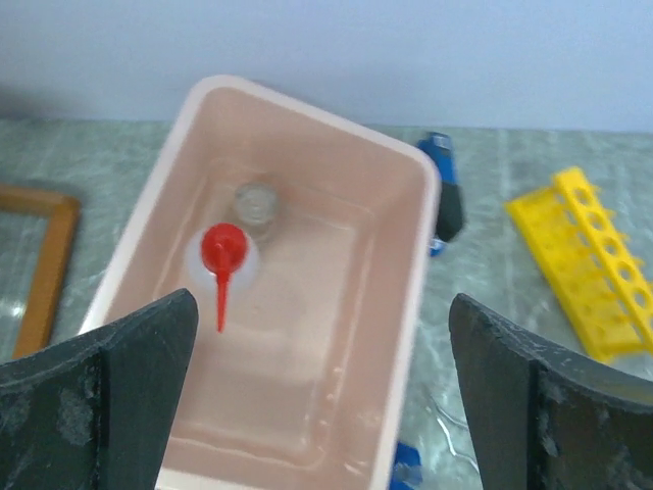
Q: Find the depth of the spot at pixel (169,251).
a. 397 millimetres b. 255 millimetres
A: a
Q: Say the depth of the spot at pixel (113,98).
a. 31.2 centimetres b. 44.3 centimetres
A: b
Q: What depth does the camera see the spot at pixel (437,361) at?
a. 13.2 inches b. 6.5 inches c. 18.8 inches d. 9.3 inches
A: c
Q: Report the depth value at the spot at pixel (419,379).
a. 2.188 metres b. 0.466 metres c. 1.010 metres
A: b
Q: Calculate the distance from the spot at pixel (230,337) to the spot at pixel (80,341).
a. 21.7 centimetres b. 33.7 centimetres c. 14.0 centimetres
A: b
